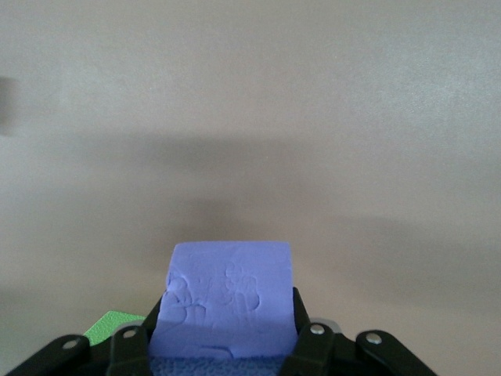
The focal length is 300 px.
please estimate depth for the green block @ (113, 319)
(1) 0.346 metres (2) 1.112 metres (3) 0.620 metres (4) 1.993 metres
(1) 0.346 metres
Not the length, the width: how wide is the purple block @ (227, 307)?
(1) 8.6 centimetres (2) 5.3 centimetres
(2) 5.3 centimetres
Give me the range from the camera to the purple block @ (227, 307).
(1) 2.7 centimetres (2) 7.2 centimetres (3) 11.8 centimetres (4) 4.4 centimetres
(3) 11.8 centimetres
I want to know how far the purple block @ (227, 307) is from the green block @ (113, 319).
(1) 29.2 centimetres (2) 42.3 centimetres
(1) 29.2 centimetres
